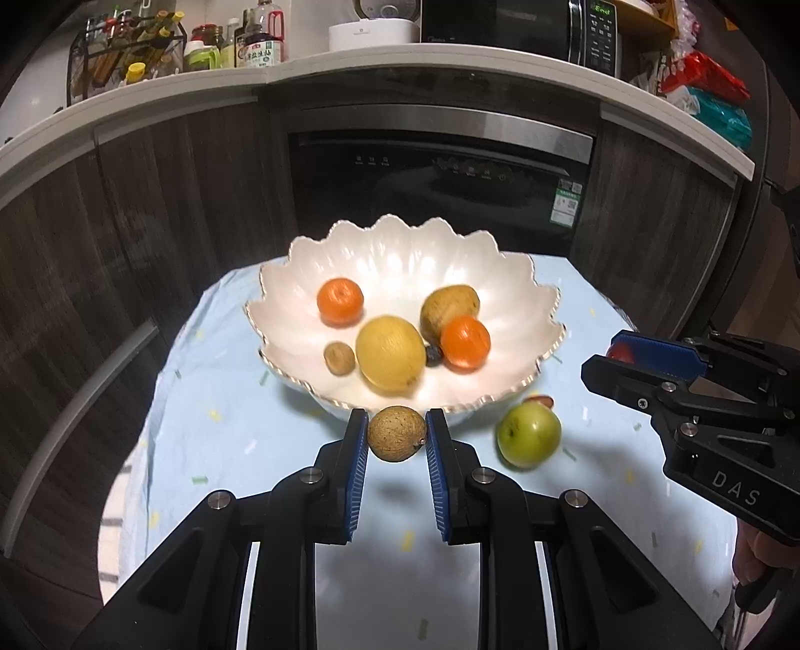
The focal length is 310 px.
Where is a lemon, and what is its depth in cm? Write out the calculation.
Location: (390, 352)
Edge pixels: (391, 315), (391, 396)
Size in the image = 396 − 315 = 81 px
True size ≈ 6.3 cm
Depth = focal length × true size / size in the image = 310 × 6.3 / 81 = 24.1 cm
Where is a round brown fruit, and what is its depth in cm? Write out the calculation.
Location: (397, 432)
Edge pixels: (397, 406), (397, 462)
Size in the image = 462 − 406 = 56 px
True size ≈ 2.1 cm
Depth = focal length × true size / size in the image = 310 × 2.1 / 56 = 11.6 cm
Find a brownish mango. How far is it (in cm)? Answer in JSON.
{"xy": [448, 306], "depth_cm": 28.7}
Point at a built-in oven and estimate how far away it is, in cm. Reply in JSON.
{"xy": [440, 175], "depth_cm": 49.1}
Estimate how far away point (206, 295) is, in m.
0.35
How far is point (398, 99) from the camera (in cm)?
41.6
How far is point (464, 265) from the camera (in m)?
0.36
